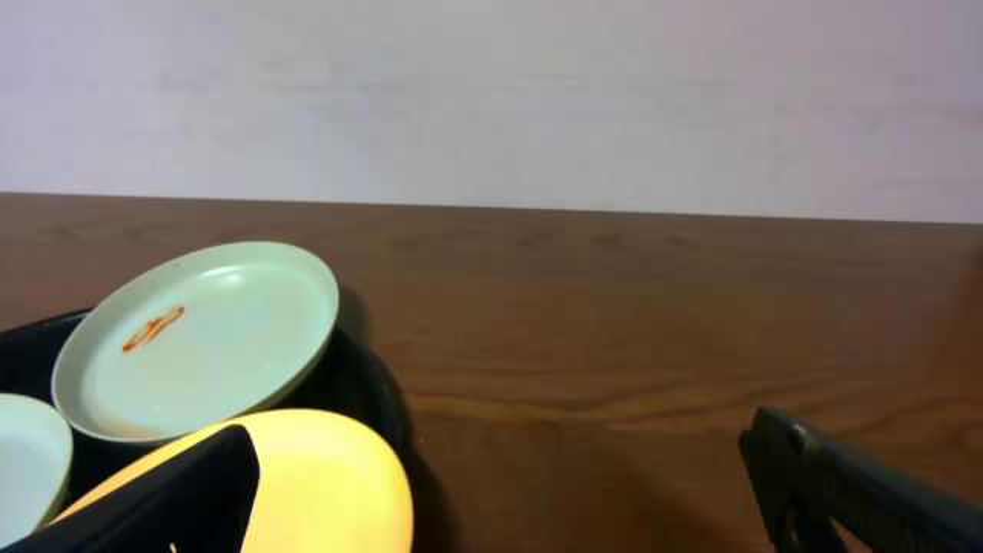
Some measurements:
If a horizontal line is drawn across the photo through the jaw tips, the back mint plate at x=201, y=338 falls above it.
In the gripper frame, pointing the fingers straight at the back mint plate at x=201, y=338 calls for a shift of 8.2in to the left and 4.7in down.
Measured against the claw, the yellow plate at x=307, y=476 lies left.
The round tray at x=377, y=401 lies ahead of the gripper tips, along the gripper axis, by 7.0in.
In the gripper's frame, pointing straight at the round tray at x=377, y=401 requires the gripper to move down.
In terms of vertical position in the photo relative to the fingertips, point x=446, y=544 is further down.
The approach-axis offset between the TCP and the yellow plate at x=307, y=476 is 4.6in.
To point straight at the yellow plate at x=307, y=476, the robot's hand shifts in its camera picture down.
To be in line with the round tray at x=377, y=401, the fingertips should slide 2.8in to the left.
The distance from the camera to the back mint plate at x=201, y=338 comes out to 14.1in.
